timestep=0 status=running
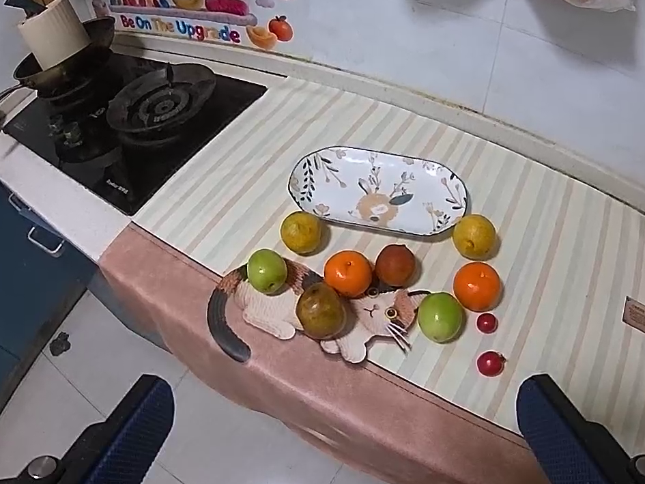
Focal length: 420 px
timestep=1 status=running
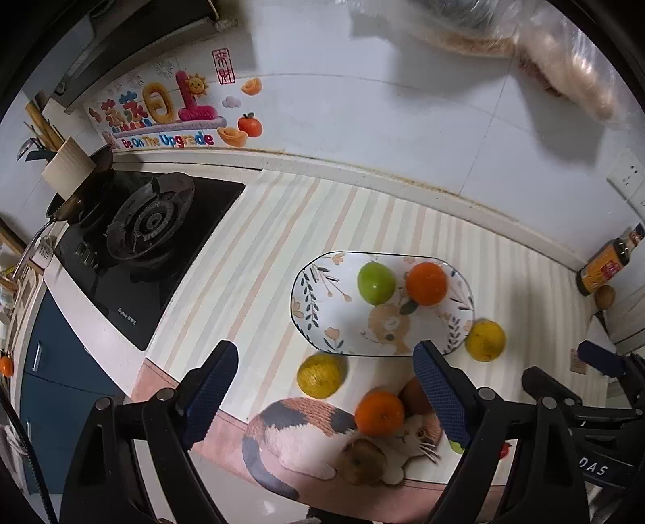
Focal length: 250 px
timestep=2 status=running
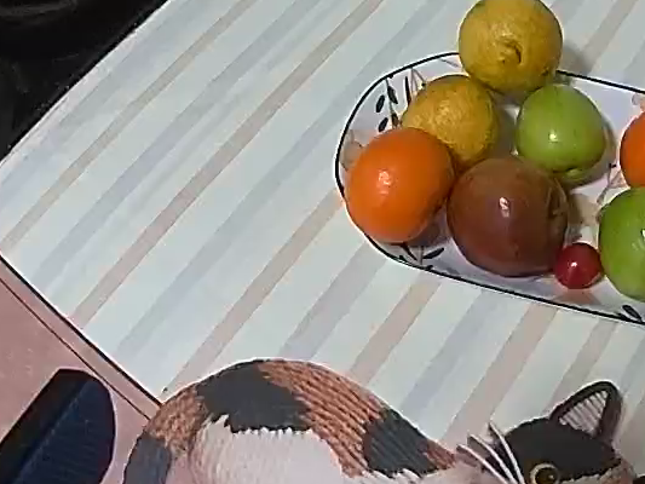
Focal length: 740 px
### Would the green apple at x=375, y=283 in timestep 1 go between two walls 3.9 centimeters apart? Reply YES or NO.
NO

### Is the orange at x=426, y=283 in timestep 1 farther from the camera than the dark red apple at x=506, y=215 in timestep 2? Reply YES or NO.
NO

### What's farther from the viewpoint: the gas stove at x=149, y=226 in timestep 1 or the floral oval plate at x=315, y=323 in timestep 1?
The gas stove

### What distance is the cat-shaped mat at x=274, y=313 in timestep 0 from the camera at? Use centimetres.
55.8 centimeters

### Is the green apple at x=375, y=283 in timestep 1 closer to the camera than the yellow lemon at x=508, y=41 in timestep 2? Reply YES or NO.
YES

